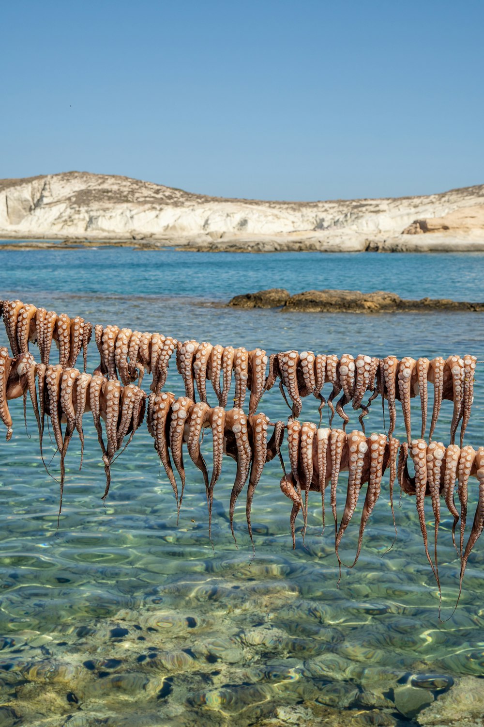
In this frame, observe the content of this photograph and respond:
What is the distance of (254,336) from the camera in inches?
832

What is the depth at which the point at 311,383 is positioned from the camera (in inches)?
178

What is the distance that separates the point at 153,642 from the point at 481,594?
293cm

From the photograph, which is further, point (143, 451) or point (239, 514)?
point (143, 451)

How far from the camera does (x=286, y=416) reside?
11.4 meters

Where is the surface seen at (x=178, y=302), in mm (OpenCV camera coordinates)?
(-2962, -2849, 32312)

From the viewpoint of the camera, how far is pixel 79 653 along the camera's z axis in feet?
17.7

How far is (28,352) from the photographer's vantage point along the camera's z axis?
4492 millimetres

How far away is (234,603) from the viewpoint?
6.07 metres

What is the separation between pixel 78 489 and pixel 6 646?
10.2 ft

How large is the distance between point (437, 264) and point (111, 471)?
61.4 metres

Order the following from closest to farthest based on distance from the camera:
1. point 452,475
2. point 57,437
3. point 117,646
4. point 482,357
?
1. point 452,475
2. point 57,437
3. point 117,646
4. point 482,357

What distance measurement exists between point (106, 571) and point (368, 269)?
59.4 meters

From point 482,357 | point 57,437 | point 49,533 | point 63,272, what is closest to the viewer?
point 57,437

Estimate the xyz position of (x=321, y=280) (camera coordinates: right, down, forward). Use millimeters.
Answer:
(5911, -6127, 51156)

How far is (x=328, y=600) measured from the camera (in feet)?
20.1

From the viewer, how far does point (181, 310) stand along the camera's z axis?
28.7m

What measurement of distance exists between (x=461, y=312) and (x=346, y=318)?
16.9 feet

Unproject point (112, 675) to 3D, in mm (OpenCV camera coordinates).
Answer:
(-974, 2338, 5164)

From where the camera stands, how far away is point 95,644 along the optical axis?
5516mm

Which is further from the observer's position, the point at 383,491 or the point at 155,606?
the point at 383,491

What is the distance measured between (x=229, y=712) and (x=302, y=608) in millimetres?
1344
